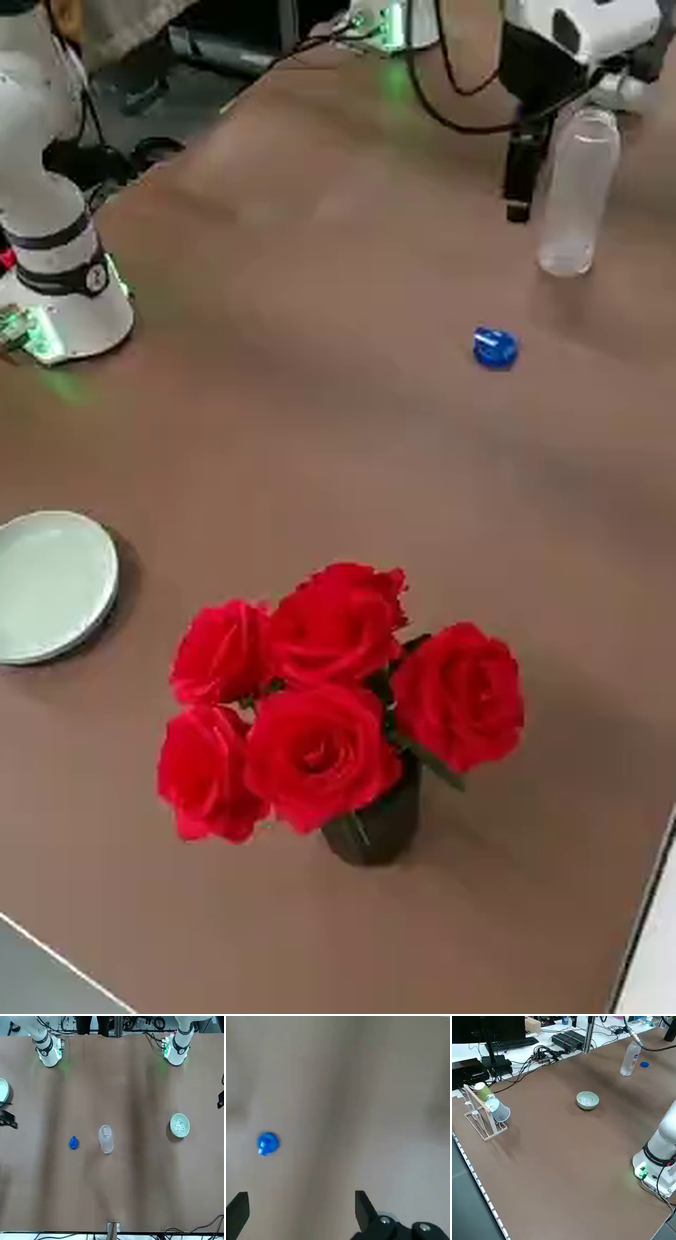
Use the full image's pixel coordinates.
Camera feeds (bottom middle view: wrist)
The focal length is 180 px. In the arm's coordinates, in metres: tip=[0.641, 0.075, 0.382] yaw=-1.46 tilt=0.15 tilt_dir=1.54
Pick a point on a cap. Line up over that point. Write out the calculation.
Cap: pixel (268, 1143)
Where the gripper would land: (330, 1135)
Gap right in the picture ≈ -0.183 m
Gap up in the picture ≈ -0.025 m
Picture right, in the arm's axes = (cos(yaw), sin(yaw)) = (cos(-1.46), sin(-1.46)) = (0.111, -0.994)
Picture up, in the arm's axes = (-sin(yaw), cos(yaw)) = (0.994, 0.111)
Move = gap right × picture right + gap up × picture up = -0.183 × (0.111, -0.994) + (-0.025) × (0.994, 0.111) = (-0.045, 0.179) m
Goal = tip + move = (0.641, 0.075) + (-0.045, 0.179) = (0.596, 0.254) m
Length of the move = √((-0.045)² + 0.179²) = 0.185 m
Already lined up (within 0.02 m)? 0.185 ≥ 0.02, so no
